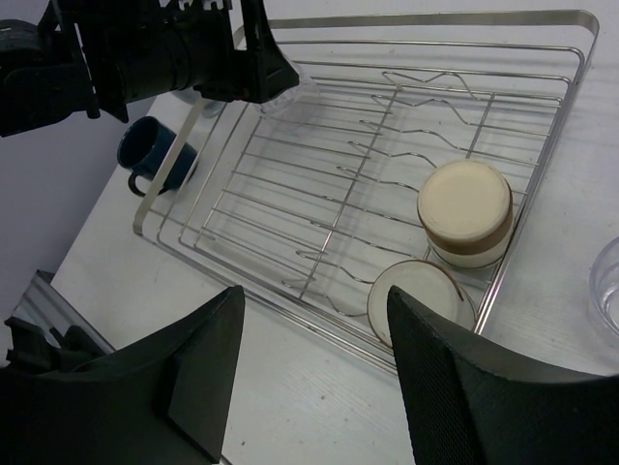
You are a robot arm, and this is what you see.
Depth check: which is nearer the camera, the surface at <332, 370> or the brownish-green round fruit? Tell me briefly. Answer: This image doesn't seem to have a brownish-green round fruit in it.
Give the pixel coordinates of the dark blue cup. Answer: <155, 155>
